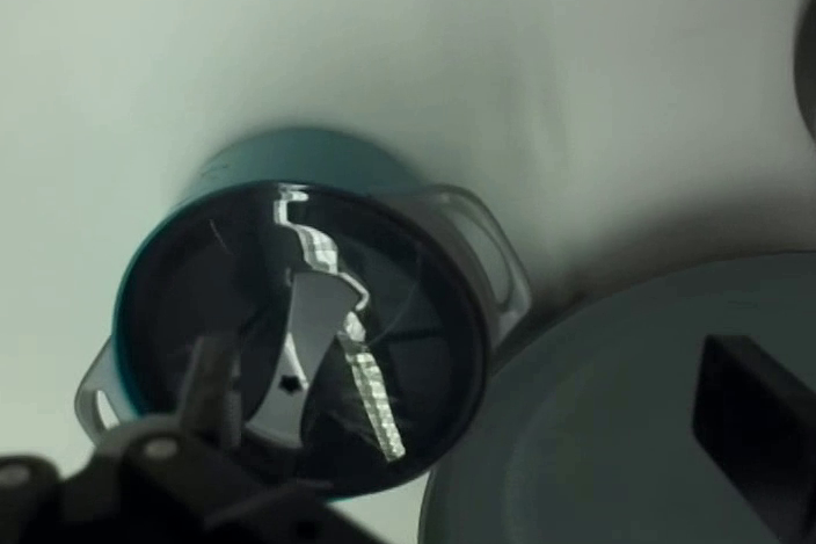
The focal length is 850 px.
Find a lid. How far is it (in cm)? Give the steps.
Pixel: (289, 265)
Endpoints: (142, 250), (474, 409)
Apparent span = sqrt((474 - 142)^2 + (409 - 250)^2) = 368 px
True span ≈ 11.1 cm
Depth = focal length * true span / apparent span = 850 * 11.1 / 368 = 25.6 cm
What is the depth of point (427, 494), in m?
0.34
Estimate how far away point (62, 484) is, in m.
0.11
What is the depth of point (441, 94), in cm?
31.1
